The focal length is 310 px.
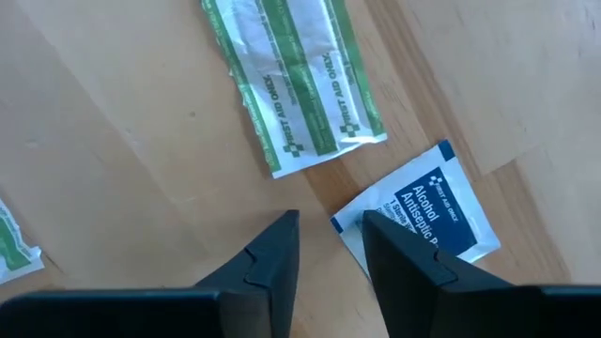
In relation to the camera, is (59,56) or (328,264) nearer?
(59,56)

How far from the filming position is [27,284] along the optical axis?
0.334ft

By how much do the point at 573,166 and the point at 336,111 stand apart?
0.09 m

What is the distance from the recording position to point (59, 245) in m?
0.10

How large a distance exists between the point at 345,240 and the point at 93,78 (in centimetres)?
9.4

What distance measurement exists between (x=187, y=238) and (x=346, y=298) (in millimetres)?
62

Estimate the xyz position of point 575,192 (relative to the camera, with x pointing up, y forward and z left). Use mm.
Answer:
(-8, 113, -100)

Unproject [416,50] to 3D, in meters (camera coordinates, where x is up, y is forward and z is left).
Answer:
(0.037, 0.094, -0.034)

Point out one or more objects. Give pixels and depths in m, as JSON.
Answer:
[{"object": "strip", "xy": [296, 84], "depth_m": 0.093}, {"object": "white alcohol sachet", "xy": [423, 211], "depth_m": 0.108}]

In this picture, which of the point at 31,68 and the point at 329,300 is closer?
the point at 31,68

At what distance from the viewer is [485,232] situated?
0.11 meters

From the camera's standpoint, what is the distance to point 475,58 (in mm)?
96

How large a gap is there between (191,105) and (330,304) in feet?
0.28

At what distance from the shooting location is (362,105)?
9.6 cm

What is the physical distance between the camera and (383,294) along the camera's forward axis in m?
0.09

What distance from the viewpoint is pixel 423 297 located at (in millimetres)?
64

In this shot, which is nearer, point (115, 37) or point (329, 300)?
point (115, 37)

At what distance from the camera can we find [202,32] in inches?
3.42
